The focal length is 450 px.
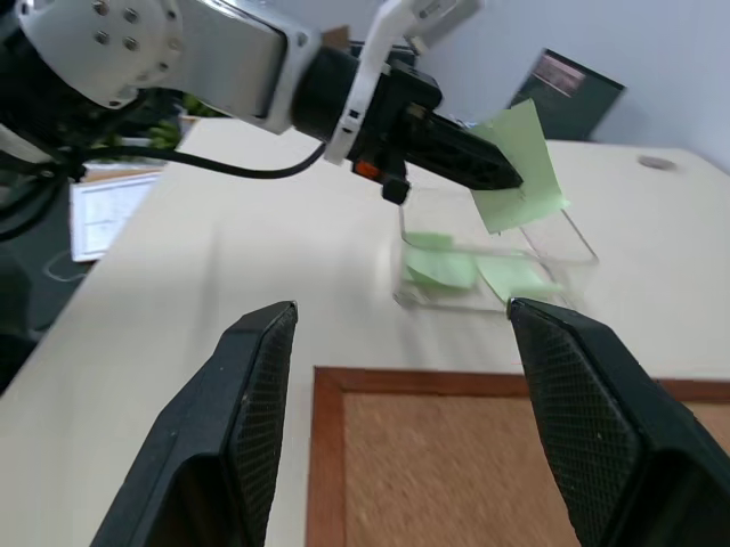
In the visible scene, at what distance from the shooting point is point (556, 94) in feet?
3.14

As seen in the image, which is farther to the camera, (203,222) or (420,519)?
(203,222)

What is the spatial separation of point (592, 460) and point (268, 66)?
0.23 m

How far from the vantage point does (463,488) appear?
0.736 feet

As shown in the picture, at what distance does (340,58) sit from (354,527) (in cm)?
23.4

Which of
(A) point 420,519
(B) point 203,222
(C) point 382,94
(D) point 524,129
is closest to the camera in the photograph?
(A) point 420,519

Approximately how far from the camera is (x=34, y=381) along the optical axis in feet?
0.89

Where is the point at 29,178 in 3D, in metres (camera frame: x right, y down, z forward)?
(-0.187, -0.055, 0.253)

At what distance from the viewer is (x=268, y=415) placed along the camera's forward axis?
7.3 cm

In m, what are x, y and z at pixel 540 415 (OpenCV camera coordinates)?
(0.036, 0.028, 0.087)

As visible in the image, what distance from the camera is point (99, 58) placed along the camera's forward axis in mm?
204

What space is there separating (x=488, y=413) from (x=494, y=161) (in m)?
0.15

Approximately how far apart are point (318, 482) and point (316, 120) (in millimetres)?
191

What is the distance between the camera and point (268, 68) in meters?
0.23

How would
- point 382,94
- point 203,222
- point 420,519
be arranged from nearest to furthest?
point 420,519 → point 382,94 → point 203,222

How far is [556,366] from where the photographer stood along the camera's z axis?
0.260 ft

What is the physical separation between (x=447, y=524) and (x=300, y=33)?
0.25 metres

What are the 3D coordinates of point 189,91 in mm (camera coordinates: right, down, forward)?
(-89, -97, 236)

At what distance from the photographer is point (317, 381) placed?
0.28 metres

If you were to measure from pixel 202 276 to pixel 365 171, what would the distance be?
18.2cm

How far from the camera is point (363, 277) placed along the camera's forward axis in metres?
0.38

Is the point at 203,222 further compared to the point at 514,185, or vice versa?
the point at 203,222

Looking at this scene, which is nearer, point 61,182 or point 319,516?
point 319,516
